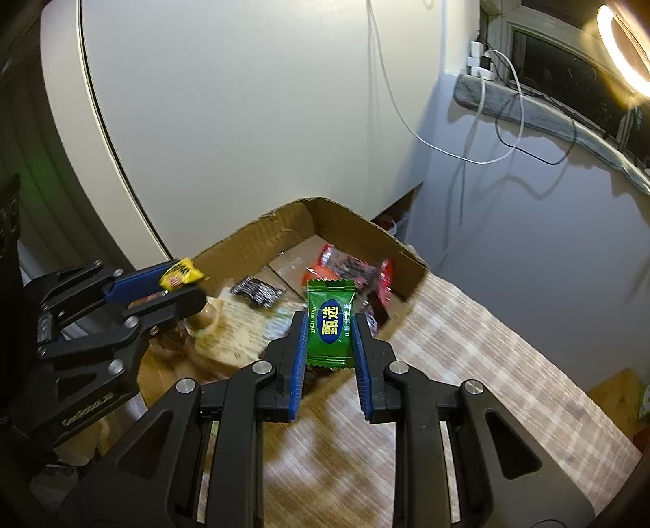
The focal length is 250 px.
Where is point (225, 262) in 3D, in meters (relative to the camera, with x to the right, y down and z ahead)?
(-0.109, 0.007, 0.254)

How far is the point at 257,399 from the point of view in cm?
6.5

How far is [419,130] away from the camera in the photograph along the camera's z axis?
1.622 feet

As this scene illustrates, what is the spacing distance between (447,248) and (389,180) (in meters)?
0.35

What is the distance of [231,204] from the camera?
278 mm

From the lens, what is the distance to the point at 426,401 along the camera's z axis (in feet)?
0.20

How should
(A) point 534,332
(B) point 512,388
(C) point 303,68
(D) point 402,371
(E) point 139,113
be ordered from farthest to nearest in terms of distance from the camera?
1. (A) point 534,332
2. (C) point 303,68
3. (B) point 512,388
4. (E) point 139,113
5. (D) point 402,371

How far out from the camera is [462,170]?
0.55 m

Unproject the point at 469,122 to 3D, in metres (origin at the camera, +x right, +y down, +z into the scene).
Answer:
(0.333, -0.310, 0.455)

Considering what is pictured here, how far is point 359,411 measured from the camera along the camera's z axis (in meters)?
0.18

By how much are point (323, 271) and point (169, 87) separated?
0.768 feet

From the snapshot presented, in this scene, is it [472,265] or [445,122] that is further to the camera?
[472,265]

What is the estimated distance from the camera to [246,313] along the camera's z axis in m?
0.21

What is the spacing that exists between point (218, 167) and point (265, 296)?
0.15 meters

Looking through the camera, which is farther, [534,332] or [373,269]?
[534,332]

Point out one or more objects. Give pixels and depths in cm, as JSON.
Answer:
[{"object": "green candy", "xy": [330, 321], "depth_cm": 12.0}, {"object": "cardboard box", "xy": [358, 232], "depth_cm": 26.8}]

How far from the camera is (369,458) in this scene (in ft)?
0.50

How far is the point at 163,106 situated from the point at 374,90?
0.31m
